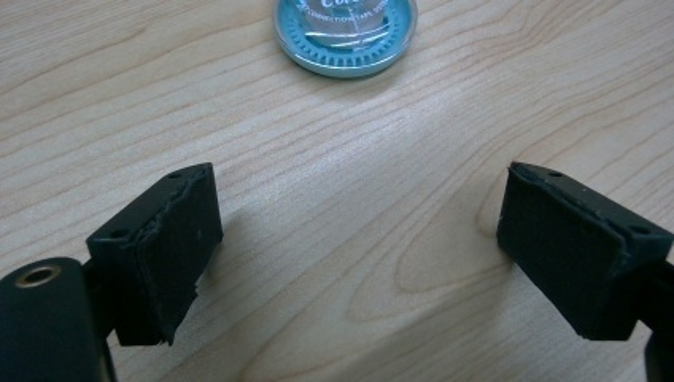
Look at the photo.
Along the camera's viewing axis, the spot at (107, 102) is 120 millimetres out.
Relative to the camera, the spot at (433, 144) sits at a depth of 116 millimetres.
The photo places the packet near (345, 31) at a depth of 119 millimetres.
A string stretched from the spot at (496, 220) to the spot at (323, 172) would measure 55 millimetres.
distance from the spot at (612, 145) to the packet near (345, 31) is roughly 100 millimetres
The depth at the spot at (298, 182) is 109 millimetres.
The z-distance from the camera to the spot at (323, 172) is 110 millimetres.
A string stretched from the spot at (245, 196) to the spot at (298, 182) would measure 17 millimetres.
